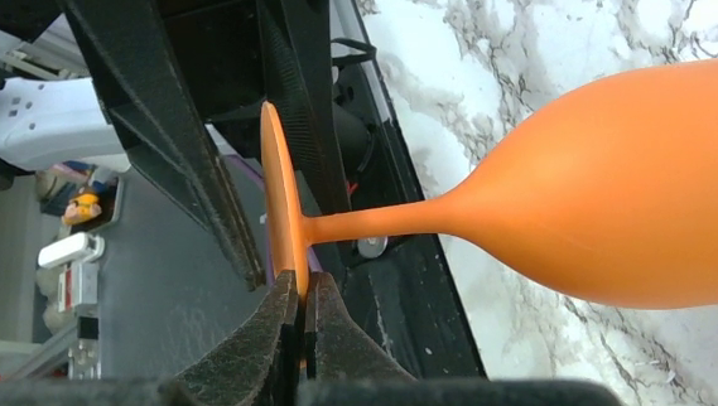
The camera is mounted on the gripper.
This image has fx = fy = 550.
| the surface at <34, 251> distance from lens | 207.5 centimeters. |
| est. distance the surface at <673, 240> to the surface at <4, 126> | 44.6 centimeters. |
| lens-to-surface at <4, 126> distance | 40.7 centimeters. |
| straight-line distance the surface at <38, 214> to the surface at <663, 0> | 237.8 centimeters. |
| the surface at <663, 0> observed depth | 35.0 centimeters. |
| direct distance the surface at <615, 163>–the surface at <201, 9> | 13.5 centimeters. |
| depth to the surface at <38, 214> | 217.8 centimeters. |
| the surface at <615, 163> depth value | 15.6 centimeters. |
